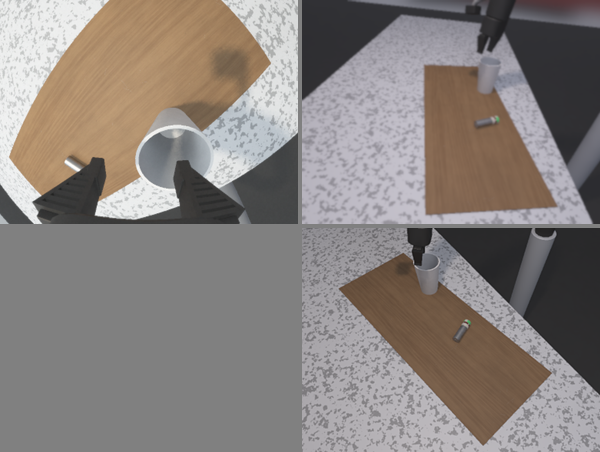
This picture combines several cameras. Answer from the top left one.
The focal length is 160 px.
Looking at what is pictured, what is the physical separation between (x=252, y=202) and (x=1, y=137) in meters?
1.65

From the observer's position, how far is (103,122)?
0.833ft

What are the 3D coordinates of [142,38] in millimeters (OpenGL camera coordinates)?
(-9, 106, -212)

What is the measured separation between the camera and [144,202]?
0.30 m

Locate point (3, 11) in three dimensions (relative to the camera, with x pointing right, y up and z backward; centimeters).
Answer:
(-37.1, 25.3, -21.5)

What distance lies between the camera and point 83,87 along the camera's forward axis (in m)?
0.24

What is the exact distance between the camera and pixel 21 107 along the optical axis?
27.4 cm

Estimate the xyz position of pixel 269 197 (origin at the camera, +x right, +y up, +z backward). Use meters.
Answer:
(1.088, -0.771, -0.968)

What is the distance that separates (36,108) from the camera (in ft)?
0.87

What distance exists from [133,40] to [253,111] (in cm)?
22.6

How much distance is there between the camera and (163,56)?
21.6 centimetres

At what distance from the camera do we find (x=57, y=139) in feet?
0.91

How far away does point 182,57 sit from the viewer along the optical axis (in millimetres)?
214

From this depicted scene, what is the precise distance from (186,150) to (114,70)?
0.16 metres

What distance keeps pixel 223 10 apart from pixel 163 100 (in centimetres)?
17.1

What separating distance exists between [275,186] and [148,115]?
1440mm

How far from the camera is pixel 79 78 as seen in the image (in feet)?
0.78
